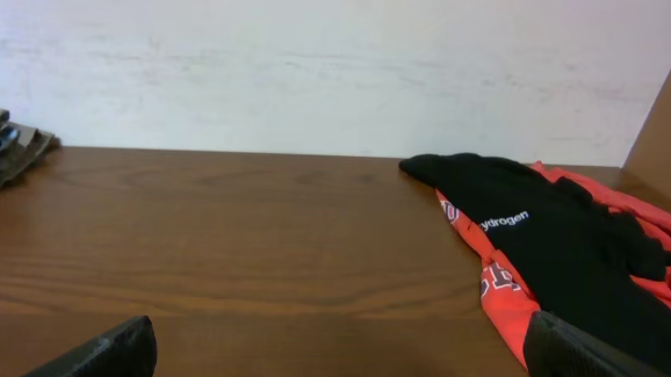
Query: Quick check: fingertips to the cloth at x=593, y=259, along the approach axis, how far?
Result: About 24.1 centimetres along the axis.
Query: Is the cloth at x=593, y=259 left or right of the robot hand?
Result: I'm going with right.
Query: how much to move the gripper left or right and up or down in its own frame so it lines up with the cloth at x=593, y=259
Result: Move 24.9 centimetres right and 12.6 centimetres down.
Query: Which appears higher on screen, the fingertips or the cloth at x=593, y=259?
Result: The cloth at x=593, y=259 is higher in the image.
